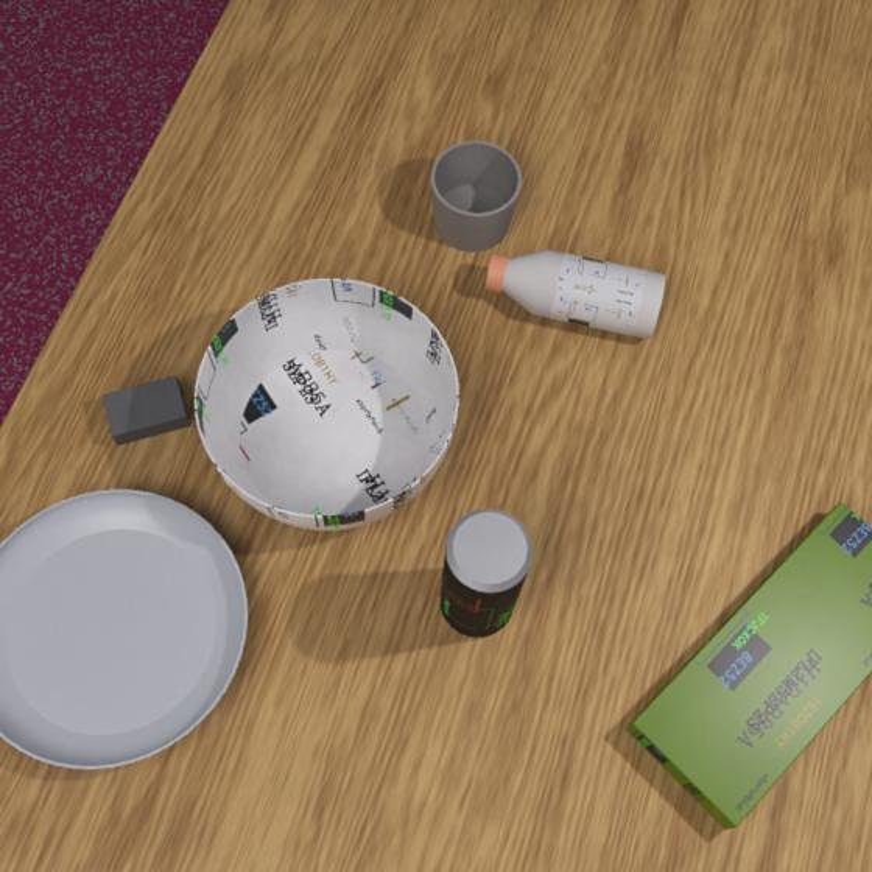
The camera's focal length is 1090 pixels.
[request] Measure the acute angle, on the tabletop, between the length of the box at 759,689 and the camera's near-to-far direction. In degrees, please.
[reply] Roughly 42°
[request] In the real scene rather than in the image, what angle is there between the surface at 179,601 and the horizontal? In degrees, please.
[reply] Roughly 0°
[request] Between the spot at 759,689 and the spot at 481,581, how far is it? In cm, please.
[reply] Roughly 22.4 centimetres
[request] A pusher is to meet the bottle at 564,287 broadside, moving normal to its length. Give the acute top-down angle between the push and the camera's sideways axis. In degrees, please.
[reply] Roughly 81°
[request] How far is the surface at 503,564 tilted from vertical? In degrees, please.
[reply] Roughly 90°
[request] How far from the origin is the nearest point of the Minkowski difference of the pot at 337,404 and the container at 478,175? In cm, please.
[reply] Roughly 9.8 centimetres
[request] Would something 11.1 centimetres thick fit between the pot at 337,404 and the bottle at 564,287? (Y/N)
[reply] N
